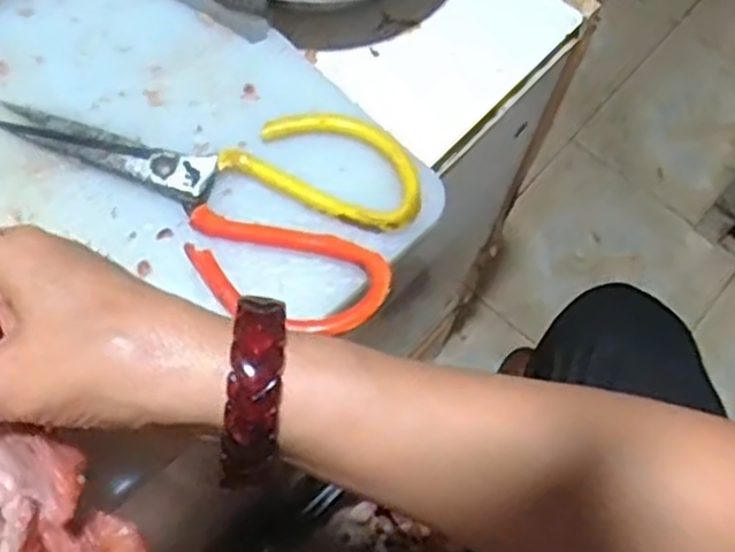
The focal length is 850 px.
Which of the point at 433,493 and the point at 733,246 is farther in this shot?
the point at 733,246

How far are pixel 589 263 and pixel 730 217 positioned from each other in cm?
19.9

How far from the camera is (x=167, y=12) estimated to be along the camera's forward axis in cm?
48.8

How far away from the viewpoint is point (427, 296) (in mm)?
1163

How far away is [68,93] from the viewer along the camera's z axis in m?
0.47

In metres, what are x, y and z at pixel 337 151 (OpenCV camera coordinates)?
(-0.016, -0.067, 0.455)

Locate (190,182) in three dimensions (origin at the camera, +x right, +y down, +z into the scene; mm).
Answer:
(-93, -49, 442)

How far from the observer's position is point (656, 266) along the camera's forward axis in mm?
1202

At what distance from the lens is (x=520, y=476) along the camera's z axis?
11.50 inches

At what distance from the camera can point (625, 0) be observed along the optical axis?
4.502ft

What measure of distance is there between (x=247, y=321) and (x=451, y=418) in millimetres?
77

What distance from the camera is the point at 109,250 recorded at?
0.43 m

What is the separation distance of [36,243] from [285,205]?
0.17 meters

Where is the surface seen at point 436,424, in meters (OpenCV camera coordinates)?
(0.024, 0.051, 0.291)

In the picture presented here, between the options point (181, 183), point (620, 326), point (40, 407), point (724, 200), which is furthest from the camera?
point (724, 200)

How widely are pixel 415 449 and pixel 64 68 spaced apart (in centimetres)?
31.5

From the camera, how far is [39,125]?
45.0 centimetres

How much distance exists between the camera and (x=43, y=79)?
18.50 inches

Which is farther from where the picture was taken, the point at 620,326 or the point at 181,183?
the point at 620,326

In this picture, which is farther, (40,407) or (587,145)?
(587,145)

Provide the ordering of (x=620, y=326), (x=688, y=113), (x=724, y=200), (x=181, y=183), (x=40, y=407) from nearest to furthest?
(x=40, y=407)
(x=181, y=183)
(x=620, y=326)
(x=724, y=200)
(x=688, y=113)

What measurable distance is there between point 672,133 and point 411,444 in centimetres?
121.2

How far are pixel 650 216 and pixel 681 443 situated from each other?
1.00m
